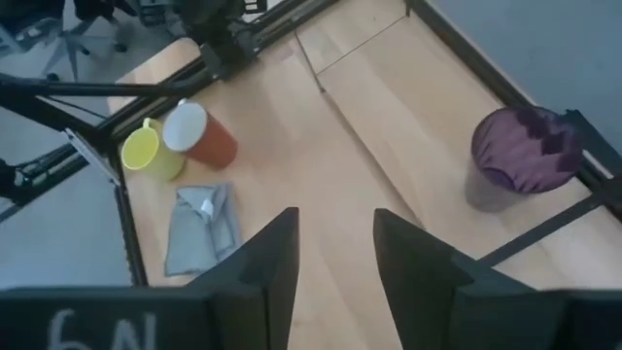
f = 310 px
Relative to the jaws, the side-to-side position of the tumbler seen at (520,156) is 0.19 m right.
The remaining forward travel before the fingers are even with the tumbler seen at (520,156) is 0.18 m.
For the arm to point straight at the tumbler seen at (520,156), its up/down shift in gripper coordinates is 0.03 m down.
